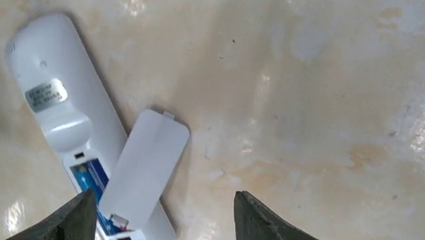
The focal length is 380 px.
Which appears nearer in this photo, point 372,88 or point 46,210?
point 372,88

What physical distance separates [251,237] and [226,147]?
7.5 cm

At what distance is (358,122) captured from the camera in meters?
0.167

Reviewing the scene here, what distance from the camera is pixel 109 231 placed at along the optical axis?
204 millimetres

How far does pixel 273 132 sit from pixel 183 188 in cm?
6.0

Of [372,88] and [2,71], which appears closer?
[372,88]

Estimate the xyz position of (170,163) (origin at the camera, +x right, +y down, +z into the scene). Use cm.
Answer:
(-2.2, 2.2, 19.2)

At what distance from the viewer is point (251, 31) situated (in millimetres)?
167

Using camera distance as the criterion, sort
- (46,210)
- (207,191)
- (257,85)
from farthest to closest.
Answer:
(46,210) → (207,191) → (257,85)

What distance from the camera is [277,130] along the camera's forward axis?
0.587 ft

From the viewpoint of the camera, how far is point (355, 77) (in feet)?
0.530

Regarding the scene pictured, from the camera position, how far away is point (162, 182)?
0.193 m

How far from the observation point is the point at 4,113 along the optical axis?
0.227 meters

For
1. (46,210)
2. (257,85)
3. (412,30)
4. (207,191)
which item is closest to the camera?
(412,30)

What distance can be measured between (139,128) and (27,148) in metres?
0.091

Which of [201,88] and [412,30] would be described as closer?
[412,30]

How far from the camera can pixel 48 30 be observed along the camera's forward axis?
0.181 metres

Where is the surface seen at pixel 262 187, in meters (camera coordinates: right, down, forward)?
(0.025, 0.034, 0.191)

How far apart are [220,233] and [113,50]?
0.114 metres

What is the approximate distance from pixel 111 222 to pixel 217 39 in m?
0.112

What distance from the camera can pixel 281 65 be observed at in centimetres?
16.8

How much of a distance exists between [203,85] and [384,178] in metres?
0.090

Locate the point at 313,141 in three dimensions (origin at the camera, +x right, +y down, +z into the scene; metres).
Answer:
(0.045, 0.010, 0.176)
